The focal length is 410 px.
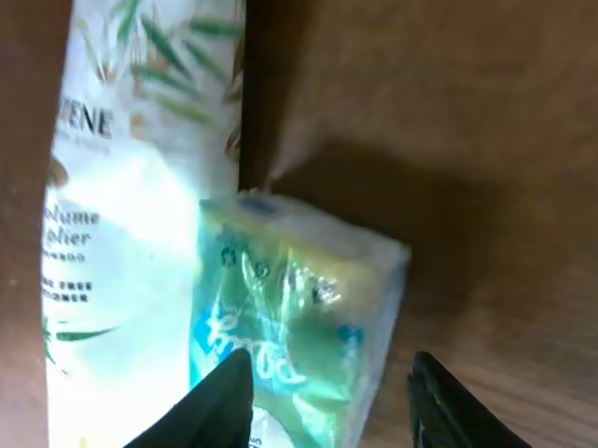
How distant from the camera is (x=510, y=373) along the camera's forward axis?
0.10m

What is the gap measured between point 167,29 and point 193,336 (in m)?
0.08

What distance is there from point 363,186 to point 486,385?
0.06 meters

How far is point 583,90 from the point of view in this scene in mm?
78

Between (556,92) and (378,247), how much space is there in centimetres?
5.1

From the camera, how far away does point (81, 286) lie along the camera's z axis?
11.8cm

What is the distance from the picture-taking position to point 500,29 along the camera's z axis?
0.08 m

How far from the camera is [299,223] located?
101 millimetres

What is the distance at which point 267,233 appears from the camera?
92mm

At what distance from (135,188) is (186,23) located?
0.04m

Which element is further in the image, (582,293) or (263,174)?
(263,174)

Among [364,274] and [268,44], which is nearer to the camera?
[364,274]

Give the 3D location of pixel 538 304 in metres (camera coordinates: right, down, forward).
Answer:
(0.057, 0.019, 0.092)

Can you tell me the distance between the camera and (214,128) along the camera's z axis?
0.355ft

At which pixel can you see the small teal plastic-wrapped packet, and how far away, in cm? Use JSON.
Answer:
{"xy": [295, 310], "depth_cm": 9.1}

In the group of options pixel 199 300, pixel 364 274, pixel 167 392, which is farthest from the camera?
pixel 167 392

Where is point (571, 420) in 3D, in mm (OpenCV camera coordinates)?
(67, 48, 93)

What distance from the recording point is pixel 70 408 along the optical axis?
0.13 meters
